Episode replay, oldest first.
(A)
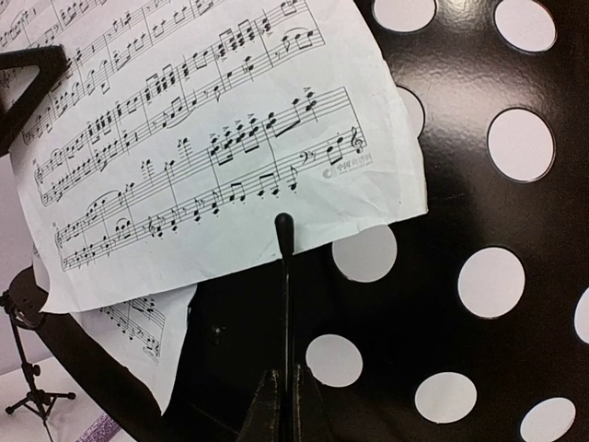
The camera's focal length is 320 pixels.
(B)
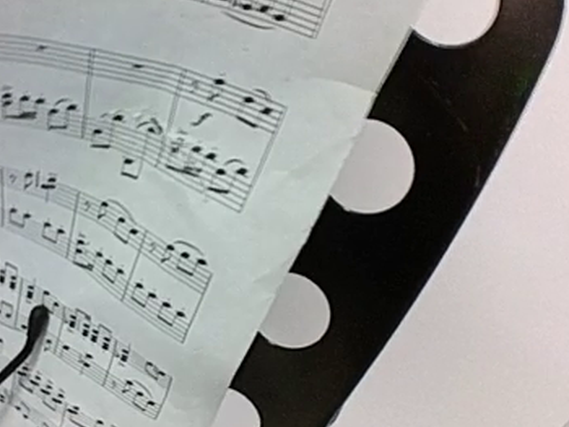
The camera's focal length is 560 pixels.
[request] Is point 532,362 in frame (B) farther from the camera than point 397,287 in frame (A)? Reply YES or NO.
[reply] YES.
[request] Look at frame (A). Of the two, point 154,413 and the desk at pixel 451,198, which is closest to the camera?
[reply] desk at pixel 451,198
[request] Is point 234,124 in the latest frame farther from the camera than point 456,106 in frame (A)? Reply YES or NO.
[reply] YES.
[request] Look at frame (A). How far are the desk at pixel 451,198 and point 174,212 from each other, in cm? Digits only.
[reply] 10.3
